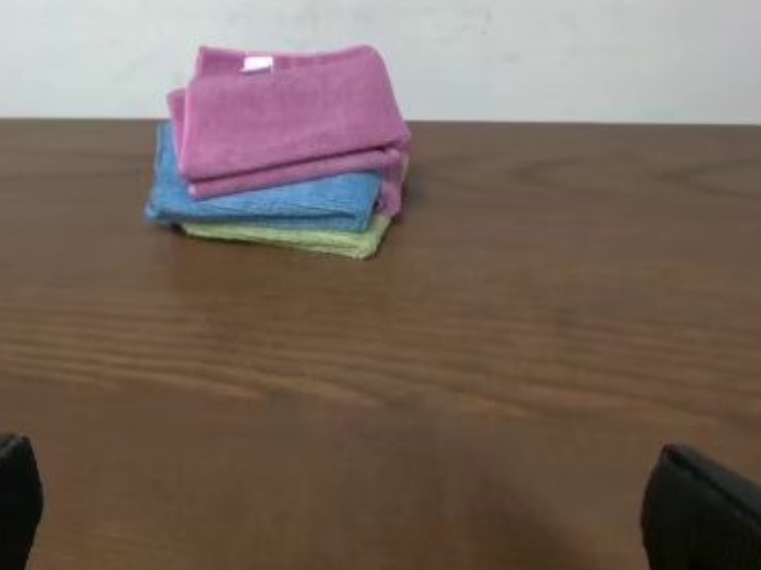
whats the distance gripper tips -> the cloth at (324, 204)
(Unit: cm) Round it. Return JSON.
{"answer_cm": 32}

